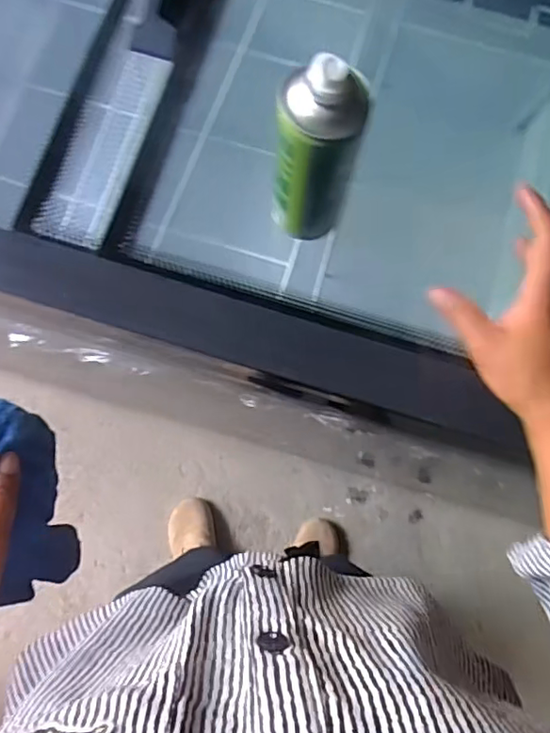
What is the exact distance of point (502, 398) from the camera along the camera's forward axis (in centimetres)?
40.0

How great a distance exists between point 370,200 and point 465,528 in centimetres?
74.9

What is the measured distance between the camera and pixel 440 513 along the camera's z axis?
50.39 inches

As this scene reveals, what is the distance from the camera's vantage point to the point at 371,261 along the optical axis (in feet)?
3.278

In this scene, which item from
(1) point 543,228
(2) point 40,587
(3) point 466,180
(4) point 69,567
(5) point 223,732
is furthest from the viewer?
(2) point 40,587

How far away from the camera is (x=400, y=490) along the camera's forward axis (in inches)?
51.53

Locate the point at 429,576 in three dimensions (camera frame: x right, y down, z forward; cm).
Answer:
(34.4, 46.5, 126.9)

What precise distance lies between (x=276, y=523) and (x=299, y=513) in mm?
56

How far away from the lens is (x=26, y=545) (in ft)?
1.404

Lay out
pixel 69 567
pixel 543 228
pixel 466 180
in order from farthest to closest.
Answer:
pixel 466 180
pixel 69 567
pixel 543 228

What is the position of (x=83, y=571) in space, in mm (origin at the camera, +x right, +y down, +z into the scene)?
(-410, 438, 1224)

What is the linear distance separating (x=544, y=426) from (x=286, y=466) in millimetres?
939

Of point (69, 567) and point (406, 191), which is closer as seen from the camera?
point (69, 567)

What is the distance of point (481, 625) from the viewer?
49.38 inches

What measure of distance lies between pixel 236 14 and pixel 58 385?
0.849m

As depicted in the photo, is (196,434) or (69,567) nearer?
(69,567)

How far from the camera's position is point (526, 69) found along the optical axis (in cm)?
83.7

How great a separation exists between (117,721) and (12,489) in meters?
0.235

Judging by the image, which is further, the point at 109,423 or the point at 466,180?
the point at 109,423

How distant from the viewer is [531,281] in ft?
1.297

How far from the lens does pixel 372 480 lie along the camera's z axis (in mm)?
1310

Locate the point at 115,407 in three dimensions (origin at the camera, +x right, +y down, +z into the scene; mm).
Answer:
(-361, 93, 1294)

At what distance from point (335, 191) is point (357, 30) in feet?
1.666
